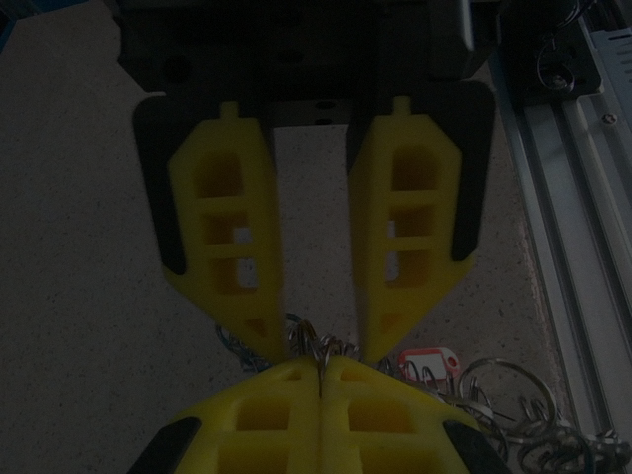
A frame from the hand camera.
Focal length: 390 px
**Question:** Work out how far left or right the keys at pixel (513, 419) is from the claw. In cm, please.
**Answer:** I'd say 12.5 cm right.

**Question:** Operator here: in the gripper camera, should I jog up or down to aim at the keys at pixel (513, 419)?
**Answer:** Should be down.

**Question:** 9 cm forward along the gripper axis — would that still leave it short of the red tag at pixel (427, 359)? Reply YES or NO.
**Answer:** YES.

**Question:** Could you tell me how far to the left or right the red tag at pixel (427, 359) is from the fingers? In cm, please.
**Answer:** Roughly 7.5 cm right.

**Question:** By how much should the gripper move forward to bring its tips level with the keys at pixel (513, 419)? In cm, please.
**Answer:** I'd say 10.1 cm.

